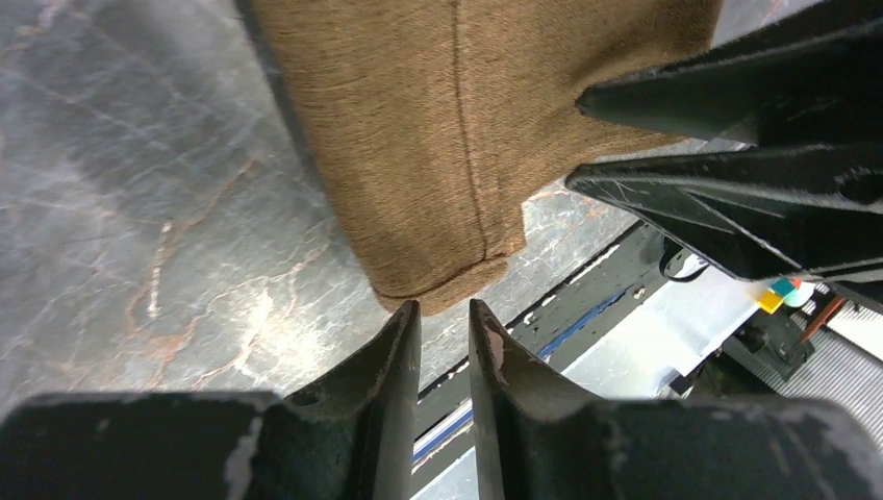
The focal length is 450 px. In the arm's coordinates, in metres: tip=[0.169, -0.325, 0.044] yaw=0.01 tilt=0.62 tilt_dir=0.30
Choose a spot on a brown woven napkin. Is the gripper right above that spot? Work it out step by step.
Brown woven napkin: pixel (436, 85)
Spot straight below the gripper: (420, 283)
Gap right in the image: about 0.016 m
Gap up in the image: about 0.063 m
Image right, in the arm's axes = (cos(yaw), sin(yaw)) = (cos(0.01), sin(0.01)) = (1.000, 0.010)
Image up, in the arm's axes = (-sin(yaw), cos(yaw)) = (-0.010, 1.000)
Move = gap right * image right + gap up * image up = 0.016 * (1.000, 0.010) + 0.063 * (-0.010, 1.000) = (0.015, 0.063) m
Target = tip + move = (0.169, -0.325) + (0.015, 0.063) = (0.184, -0.262) m
Length of the move = sqrt(0.015^2 + 0.063^2) = 0.065 m
Lined up (within 0.02 m)? 0.065 >= 0.02, so no
